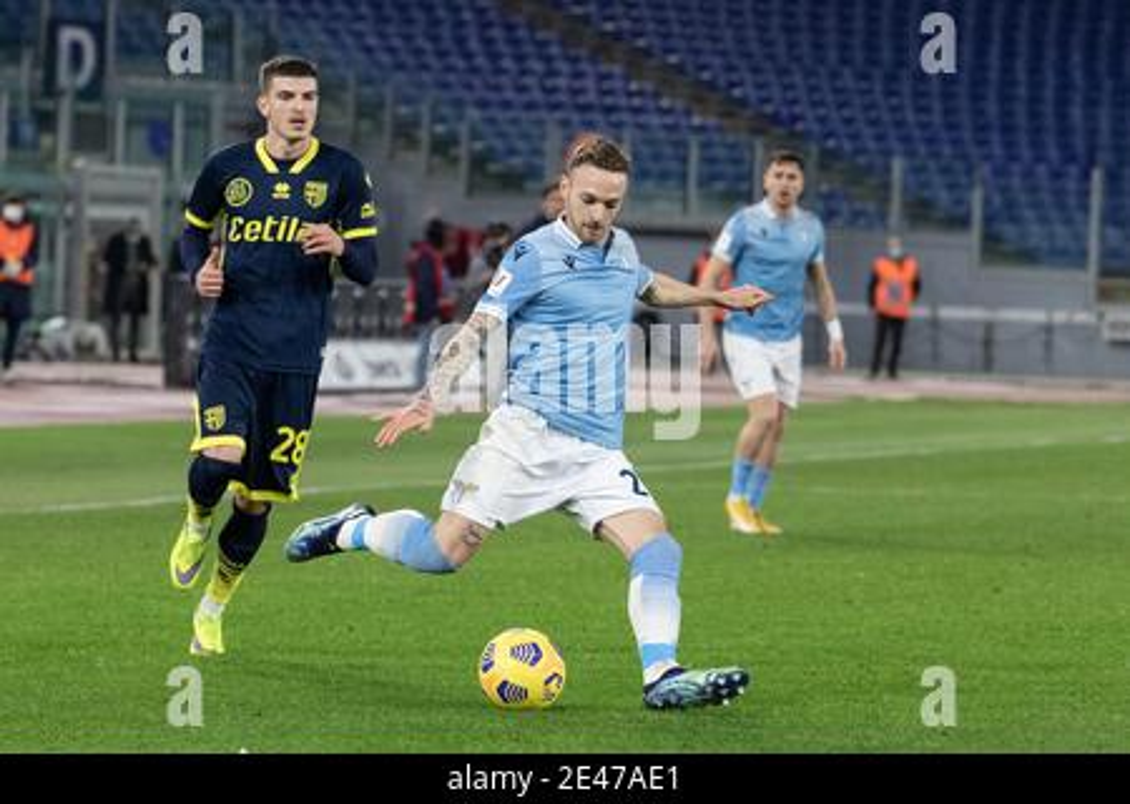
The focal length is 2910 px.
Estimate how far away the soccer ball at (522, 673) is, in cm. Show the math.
Endpoints: (477, 669), (566, 669)
True size ≈ 30.6 cm
Size in pixels = 566 − 477 = 89 px
Distance from the camera = focal length × true size / size in pixels = 2910 × 30.6 / 89 = 1000.5 cm
